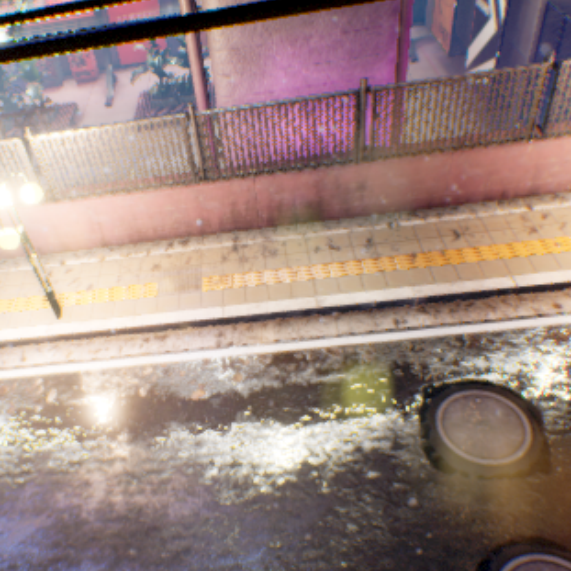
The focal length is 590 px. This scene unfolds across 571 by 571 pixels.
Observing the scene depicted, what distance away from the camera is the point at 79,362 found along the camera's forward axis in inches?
330

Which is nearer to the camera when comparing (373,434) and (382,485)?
(382,485)

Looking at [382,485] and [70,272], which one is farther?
[70,272]

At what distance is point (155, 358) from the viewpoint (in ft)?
27.5

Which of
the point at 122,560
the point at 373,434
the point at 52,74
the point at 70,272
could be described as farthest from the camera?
the point at 52,74

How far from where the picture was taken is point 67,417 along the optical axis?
25.2ft

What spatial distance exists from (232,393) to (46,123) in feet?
32.3

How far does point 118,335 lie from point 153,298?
0.80 metres

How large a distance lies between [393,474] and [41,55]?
20.8ft

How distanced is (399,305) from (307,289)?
4.40 feet

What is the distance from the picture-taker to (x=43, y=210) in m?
9.34

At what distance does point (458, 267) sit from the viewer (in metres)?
9.13

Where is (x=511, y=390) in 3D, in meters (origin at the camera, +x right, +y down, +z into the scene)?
(2.76, 1.33, 7.72)

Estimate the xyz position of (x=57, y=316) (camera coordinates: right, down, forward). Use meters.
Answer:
(-3.56, 0.50, 8.74)

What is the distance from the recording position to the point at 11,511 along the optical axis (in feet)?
21.9

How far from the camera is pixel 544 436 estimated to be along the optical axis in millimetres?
7225

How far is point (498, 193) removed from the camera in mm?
10091

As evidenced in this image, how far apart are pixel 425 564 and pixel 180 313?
466 centimetres

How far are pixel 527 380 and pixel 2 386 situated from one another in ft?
23.5

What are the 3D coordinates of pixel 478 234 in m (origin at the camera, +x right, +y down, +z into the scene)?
(2.92, -0.77, 9.66)

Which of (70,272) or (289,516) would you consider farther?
(70,272)

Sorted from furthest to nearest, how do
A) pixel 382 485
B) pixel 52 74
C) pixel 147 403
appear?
pixel 52 74
pixel 147 403
pixel 382 485

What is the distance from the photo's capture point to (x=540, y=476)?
22.5 ft
